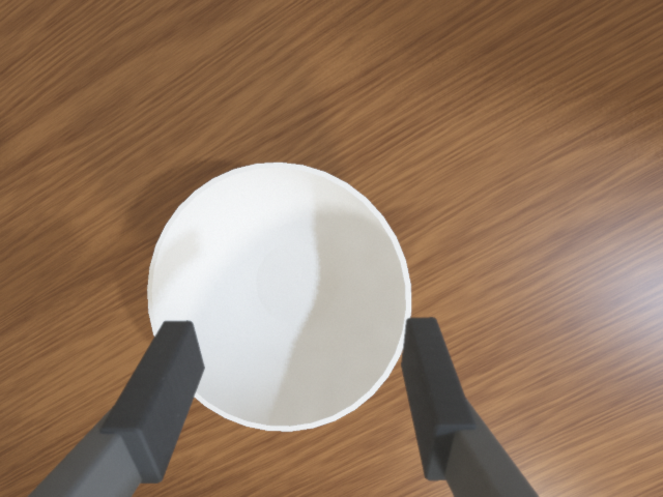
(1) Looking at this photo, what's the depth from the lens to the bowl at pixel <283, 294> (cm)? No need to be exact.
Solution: 28
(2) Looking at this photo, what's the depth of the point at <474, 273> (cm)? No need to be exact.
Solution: 27
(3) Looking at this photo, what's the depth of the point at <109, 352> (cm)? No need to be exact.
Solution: 31
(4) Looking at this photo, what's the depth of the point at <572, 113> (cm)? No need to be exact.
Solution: 26
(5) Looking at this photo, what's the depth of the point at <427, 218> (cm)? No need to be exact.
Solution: 27
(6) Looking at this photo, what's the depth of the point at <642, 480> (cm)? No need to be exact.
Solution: 26
